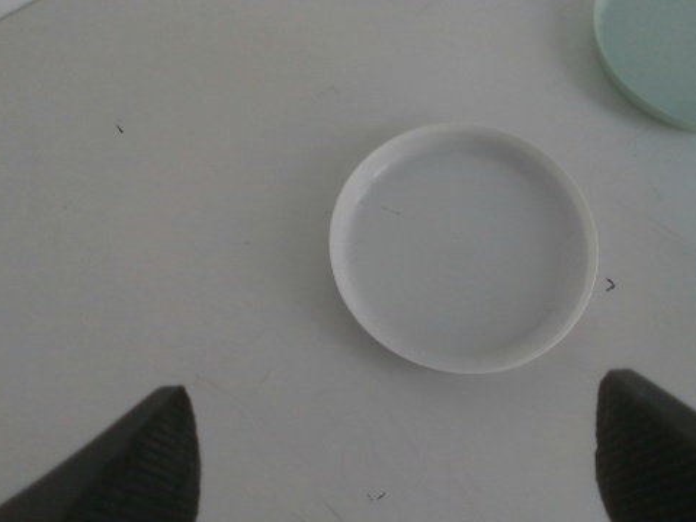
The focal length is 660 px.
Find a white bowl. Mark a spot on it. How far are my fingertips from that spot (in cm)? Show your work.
Where the fingertips would meet: at (402, 432), depth ≈ 11.9 cm
White bowl: at (462, 236), depth ≈ 48.8 cm
Ahead = object depth − fingertip depth = 48.8 − 11.9 = 36.9 cm
Right of the fingertips ≈ 5.7 cm
Down from the fingertips ≈ -4.9 cm
Straight-line distance = √(ahead² + right² + down²) = √(36.9² + 5.7² + (-4.9)²) = 37.7 cm
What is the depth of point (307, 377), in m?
0.441
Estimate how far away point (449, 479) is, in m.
0.417
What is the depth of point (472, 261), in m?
0.479
